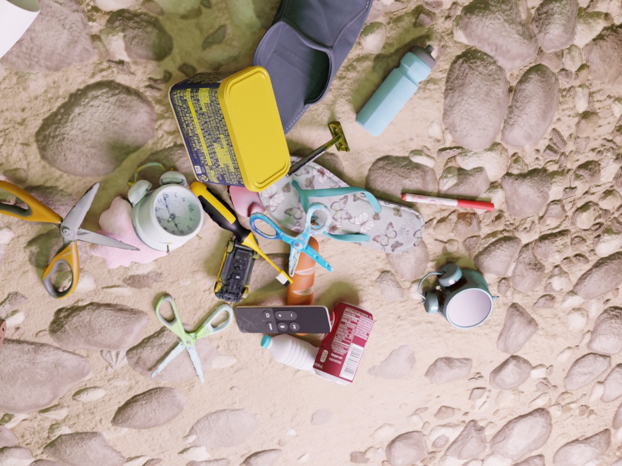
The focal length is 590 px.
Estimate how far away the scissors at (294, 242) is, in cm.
79.6
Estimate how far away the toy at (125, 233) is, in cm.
79.2
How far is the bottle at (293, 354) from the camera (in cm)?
92.4
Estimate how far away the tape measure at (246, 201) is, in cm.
80.6
